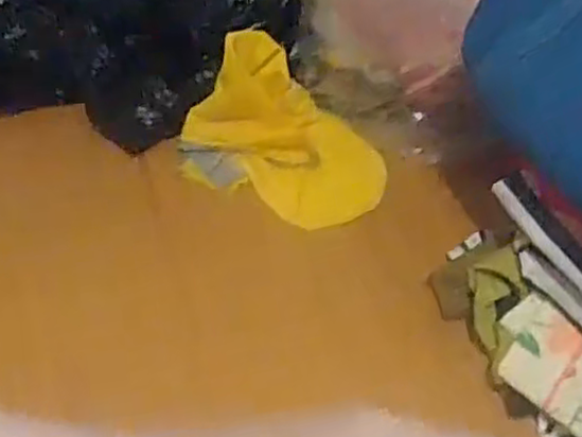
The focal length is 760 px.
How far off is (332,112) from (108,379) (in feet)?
0.994

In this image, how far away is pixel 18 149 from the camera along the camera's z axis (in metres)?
0.655

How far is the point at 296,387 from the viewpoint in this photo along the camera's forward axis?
52.0 cm

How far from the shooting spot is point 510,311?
491 mm

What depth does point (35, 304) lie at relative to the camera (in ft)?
1.805

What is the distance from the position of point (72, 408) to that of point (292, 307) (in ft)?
0.545

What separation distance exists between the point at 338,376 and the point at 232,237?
140 millimetres

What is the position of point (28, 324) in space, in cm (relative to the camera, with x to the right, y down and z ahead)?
(-18.7, 7.5, 53.6)

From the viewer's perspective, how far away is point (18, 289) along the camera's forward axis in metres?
0.558

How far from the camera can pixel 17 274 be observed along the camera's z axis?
567 millimetres

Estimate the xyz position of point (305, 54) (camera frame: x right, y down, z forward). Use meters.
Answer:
(0.013, -0.144, 0.671)

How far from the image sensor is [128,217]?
2.009ft

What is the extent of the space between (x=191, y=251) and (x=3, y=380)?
6.50 inches

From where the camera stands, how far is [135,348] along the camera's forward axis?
533 mm

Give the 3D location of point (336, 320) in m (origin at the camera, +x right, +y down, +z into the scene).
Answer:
(0.032, 0.073, 0.545)

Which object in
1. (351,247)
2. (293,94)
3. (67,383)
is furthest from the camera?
(293,94)

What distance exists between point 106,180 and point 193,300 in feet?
0.478

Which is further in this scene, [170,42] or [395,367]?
[170,42]

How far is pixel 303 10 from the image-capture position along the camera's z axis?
662mm

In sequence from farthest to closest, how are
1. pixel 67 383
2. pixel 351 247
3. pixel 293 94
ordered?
pixel 293 94
pixel 351 247
pixel 67 383

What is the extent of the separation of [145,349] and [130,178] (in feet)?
0.548

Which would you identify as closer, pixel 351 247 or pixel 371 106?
pixel 351 247

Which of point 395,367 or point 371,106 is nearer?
point 395,367
